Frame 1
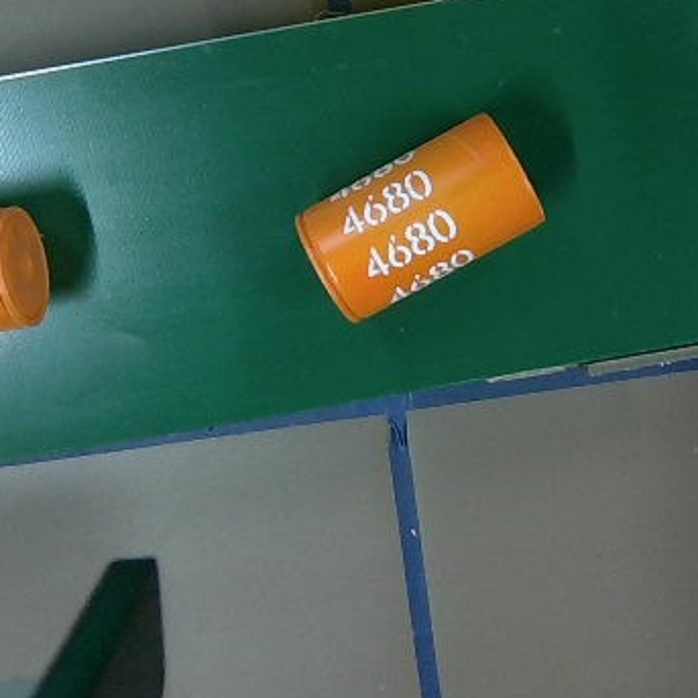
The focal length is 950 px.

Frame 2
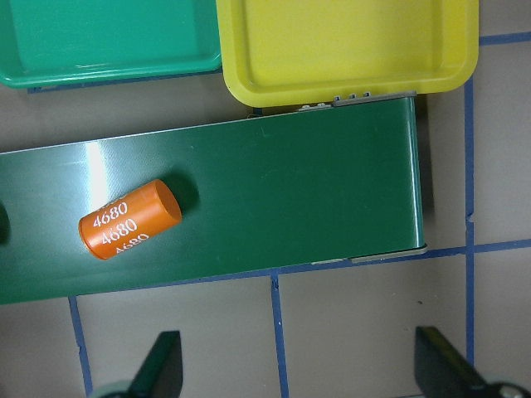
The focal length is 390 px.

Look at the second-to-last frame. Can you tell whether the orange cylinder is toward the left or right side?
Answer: right
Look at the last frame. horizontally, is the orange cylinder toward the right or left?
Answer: left
